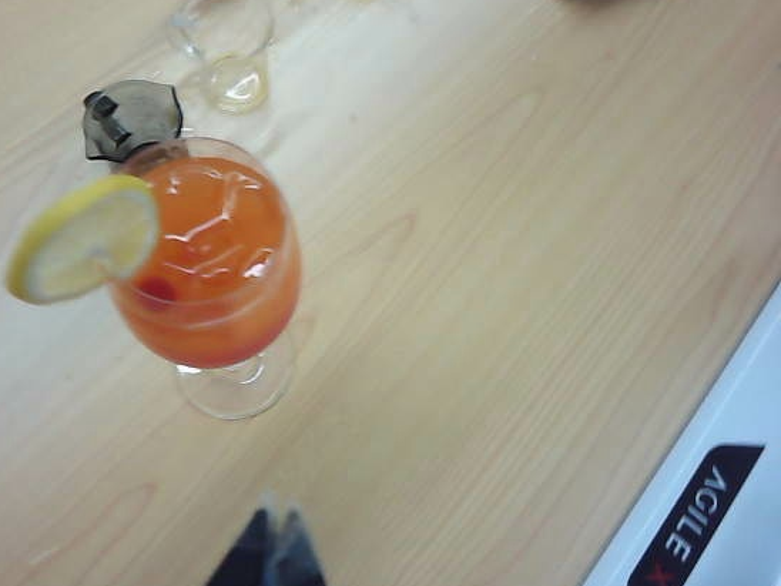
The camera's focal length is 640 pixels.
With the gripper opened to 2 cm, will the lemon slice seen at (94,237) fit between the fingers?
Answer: no
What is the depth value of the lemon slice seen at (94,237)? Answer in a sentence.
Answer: The lemon slice seen at (94,237) sits 20.5 cm from the camera.
